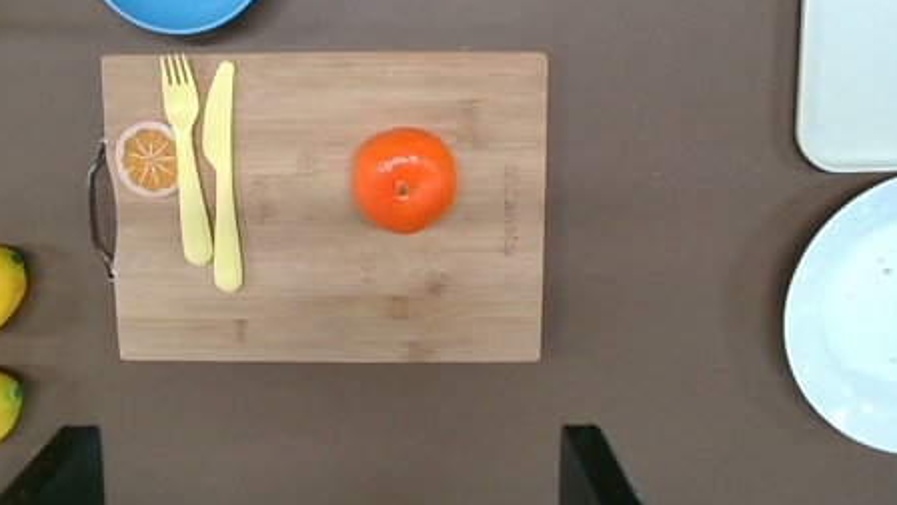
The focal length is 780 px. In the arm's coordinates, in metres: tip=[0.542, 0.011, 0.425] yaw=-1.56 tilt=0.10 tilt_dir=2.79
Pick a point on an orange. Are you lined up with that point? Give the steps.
Orange: at (405, 169)
Spot straight below the gripper: (385, 142)
Offset right in the image ≈ 0.014 m
Offset up in the image ≈ -0.015 m
Image right, in the arm's axes = (cos(yaw), sin(yaw)) = (cos(-1.56), sin(-1.56)) = (0.011, -1.000)
Image up, in the arm's axes = (-sin(yaw), cos(yaw)) = (1.000, 0.011)
Move = offset right * image right + offset up * image up = 0.014 * (0.011, -1.000) + (-0.015) * (1.000, 0.011) = (-0.015, -0.014) m
New position = tip + move = (0.542, 0.011) + (-0.015, -0.014) = (0.527, -0.003) m
Distance to move = sqrt((-0.015)^2 + (-0.014)^2) = 0.021 m
Lined up (within 0.02 m)? 0.021 >= 0.02, so no
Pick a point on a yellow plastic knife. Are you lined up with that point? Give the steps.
Yellow plastic knife: at (219, 115)
Spot straight below the gripper: (385, 142)
Offset right in the image ≈ -0.124 m
Offset up in the image ≈ 0.016 m
Image right, in the arm's axes = (cos(yaw), sin(yaw)) = (cos(-1.56), sin(-1.56)) = (0.011, -1.000)
Image up, in the arm's axes = (-sin(yaw), cos(yaw)) = (1.000, 0.011)
Move = offset right * image right + offset up * image up = -0.124 * (0.011, -1.000) + 0.016 * (1.000, 0.011) = (0.015, 0.124) m
New position = tip + move = (0.542, 0.011) + (0.015, 0.124) = (0.557, 0.135) m
Distance to move = sqrt(0.015^2 + 0.124^2) = 0.125 m
Lined up (within 0.02 m)? 0.125 >= 0.02, so no
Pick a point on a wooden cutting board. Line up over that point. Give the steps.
Wooden cutting board: at (339, 289)
Spot straight below the gripper: (385, 142)
Offset right in the image ≈ -0.039 m
Offset up in the image ≈ -0.120 m
Image right, in the arm's axes = (cos(yaw), sin(yaw)) = (cos(-1.56), sin(-1.56)) = (0.011, -1.000)
Image up, in the arm's axes = (-sin(yaw), cos(yaw)) = (1.000, 0.011)
Move = offset right * image right + offset up * image up = -0.039 * (0.011, -1.000) + (-0.120) * (1.000, 0.011) = (-0.120, 0.038) m
New position = tip + move = (0.542, 0.011) + (-0.120, 0.038) = (0.422, 0.049) m
Distance to move = sqrt((-0.120)^2 + 0.038^2) = 0.126 m
Already lined up (within 0.02 m)? 0.126 >= 0.02, so no
